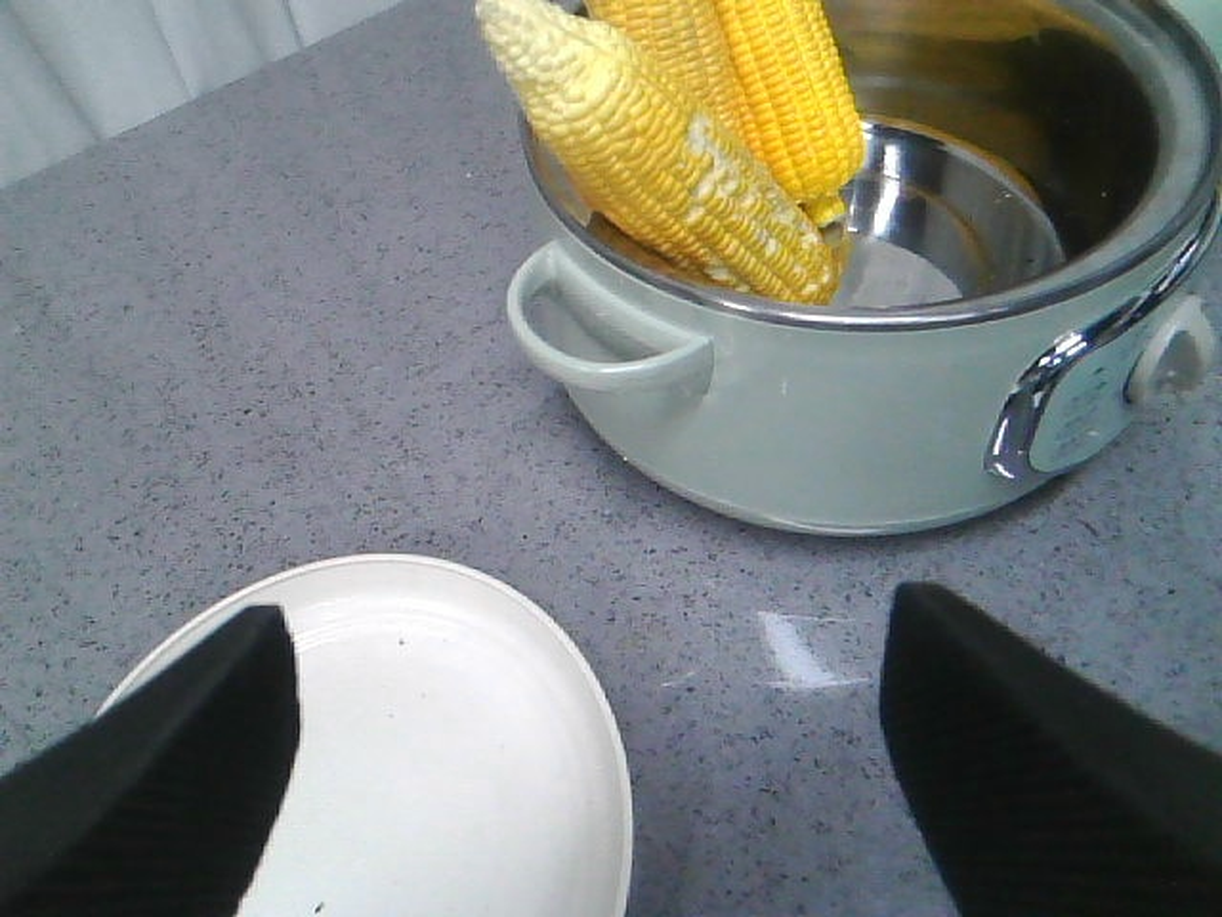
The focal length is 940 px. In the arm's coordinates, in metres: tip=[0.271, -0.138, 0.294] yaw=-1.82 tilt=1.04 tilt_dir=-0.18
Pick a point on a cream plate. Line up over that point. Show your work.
Cream plate: pixel (461, 778)
Where the gripper would land: below the picture
Gap right in the picture ≈ -0.062 m
Gap up in the picture ≈ 0.050 m
Picture right, in the arm's axes = (cos(yaw), sin(yaw)) = (cos(-1.82), sin(-1.82)) = (-0.247, -0.969)
Picture up, in the arm's axes = (-sin(yaw), cos(yaw)) = (0.969, -0.247)
Move = gap right × picture right + gap up × picture up = -0.062 × (-0.247, -0.969) + 0.050 × (0.969, -0.247) = (0.064, 0.048) m
Goal = tip + move = (0.271, -0.138) + (0.064, 0.048) = (0.335, -0.090) m
Length of the move = √(0.064² + 0.048²) = 0.080 m
Already lined up (within 0.02 m)? 0.080 ≥ 0.02, so no
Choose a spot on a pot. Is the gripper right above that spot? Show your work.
Pot: pixel (1033, 199)
Where the gripper would land: below the picture
Gap right in the picture ≈ 0.169 m
Gap up in the picture ≈ 0.257 m
Picture right, in the arm's axes = (cos(yaw), sin(yaw)) = (cos(-1.82), sin(-1.82)) = (-0.247, -0.969)
Picture up, in the arm's axes = (-sin(yaw), cos(yaw)) = (0.969, -0.247)
Move = gap right × picture right + gap up × picture up = 0.169 × (-0.247, -0.969) + 0.257 × (0.969, -0.247) = (0.207, -0.227) m
Goal = tip + move = (0.271, -0.138) + (0.207, -0.227) = (0.478, -0.365) m
Length of the move = √(0.207² + (-0.227)²) = 0.307 m
Lined up (within 0.02 m)? 0.307 ≥ 0.02, so no
